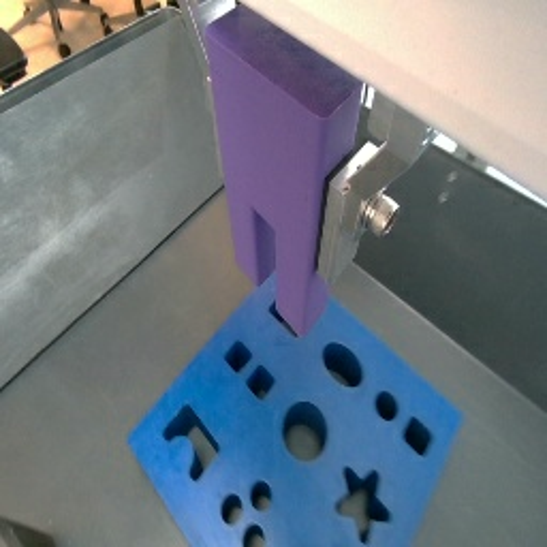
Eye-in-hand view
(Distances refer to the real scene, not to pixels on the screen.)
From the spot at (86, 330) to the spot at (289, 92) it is 0.417 m.
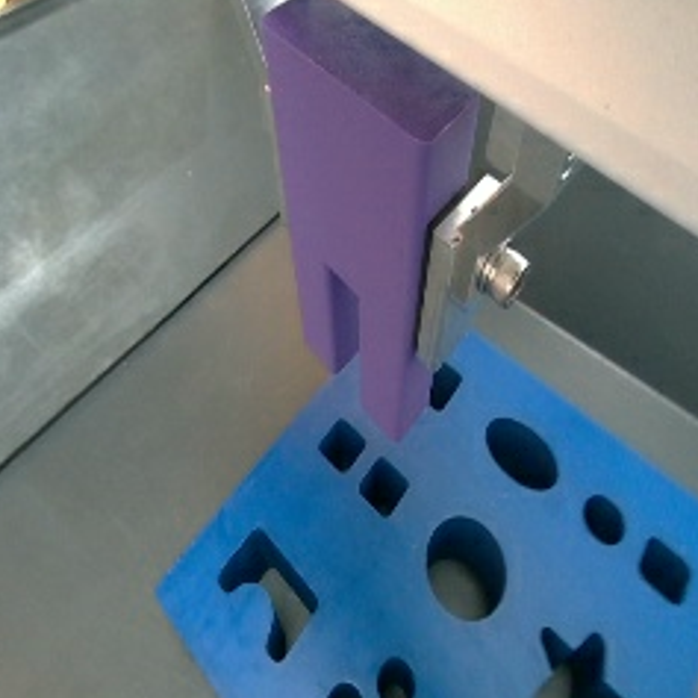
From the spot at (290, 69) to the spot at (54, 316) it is 0.328 m.
